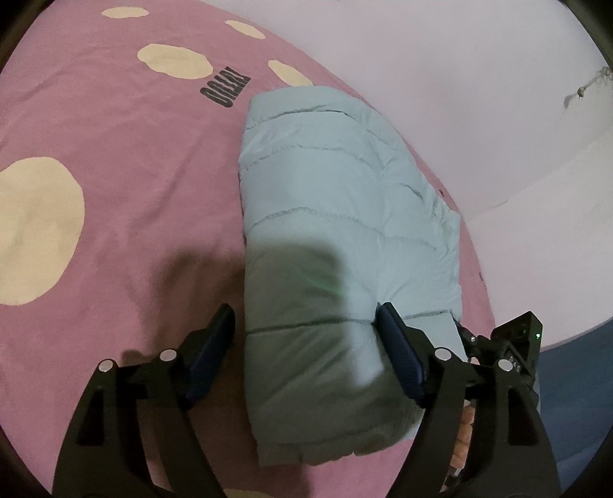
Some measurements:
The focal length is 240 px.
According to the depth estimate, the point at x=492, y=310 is 719mm from the camera.
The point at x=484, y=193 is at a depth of 737mm.
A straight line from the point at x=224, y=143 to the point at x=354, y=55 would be 518mm long.
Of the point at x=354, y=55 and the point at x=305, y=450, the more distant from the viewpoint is the point at x=354, y=55.
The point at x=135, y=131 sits 121mm from the camera.
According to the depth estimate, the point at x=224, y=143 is 176mm from the camera.
